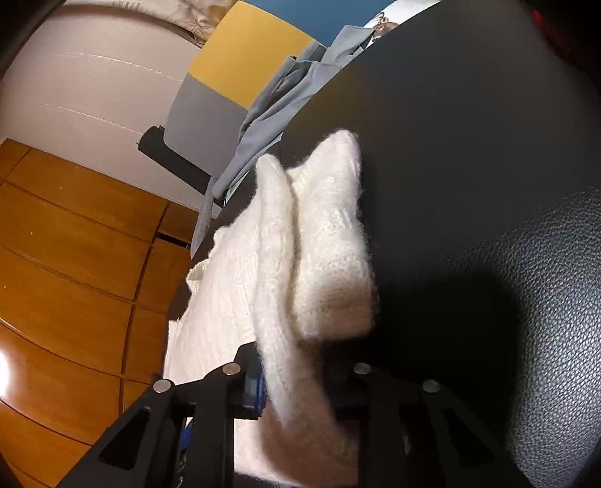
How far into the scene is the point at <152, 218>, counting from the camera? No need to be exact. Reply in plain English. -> The point at <152, 218> lies at roughly 130 cm from the camera.
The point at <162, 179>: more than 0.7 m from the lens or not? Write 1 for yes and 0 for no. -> 1
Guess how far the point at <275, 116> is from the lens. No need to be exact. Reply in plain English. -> Seen from the camera, the point at <275, 116> lies at a depth of 59 cm.
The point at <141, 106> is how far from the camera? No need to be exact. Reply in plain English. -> The point at <141, 106> is at a depth of 85 cm.
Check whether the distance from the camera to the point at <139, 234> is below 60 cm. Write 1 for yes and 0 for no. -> 0
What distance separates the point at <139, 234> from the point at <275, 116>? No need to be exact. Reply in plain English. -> The Euclidean distance from the point at <139, 234> to the point at <275, 116> measures 112 cm.
